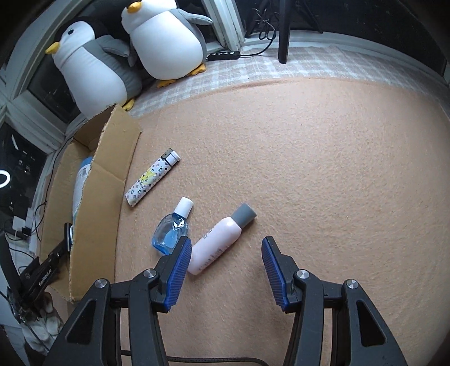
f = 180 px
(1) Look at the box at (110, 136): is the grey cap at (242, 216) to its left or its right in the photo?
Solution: right
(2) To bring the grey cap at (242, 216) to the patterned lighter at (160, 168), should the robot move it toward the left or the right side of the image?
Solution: left
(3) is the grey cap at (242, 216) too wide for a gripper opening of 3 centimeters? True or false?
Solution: false
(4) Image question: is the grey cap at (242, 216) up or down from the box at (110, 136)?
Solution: down
